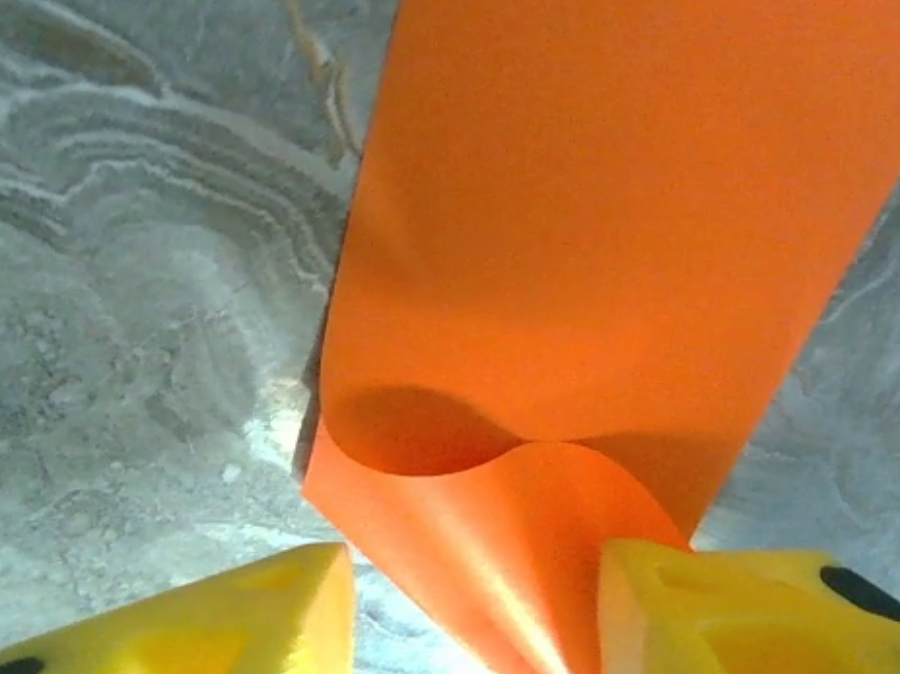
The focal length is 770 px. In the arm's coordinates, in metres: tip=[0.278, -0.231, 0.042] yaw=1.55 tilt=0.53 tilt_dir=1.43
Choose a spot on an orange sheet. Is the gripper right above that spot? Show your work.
Orange sheet: at (675, 57)
Going straight down, the gripper lands at: (382, 456)
Error right in the picture ≈ 0.047 m
Error up in the picture ≈ 0.053 m
Picture right, in the arm's axes = (cos(yaw), sin(yaw)) = (cos(1.55), sin(1.55)) = (0.021, 1.000)
Picture up, in the arm's axes = (-sin(yaw), cos(yaw)) = (-1.000, 0.021)
Move = error right × picture right + error up × picture up = 0.047 × (0.021, 1.000) + 0.053 × (-1.000, 0.021) = (-0.052, 0.048) m
New position = tip + move = (0.278, -0.231) + (-0.052, 0.048) = (0.226, -0.183) m
Distance to move = √((-0.052)² + 0.048²) = 0.071 m
Lined up (within 0.02 m)? 0.071 ≥ 0.02, so no
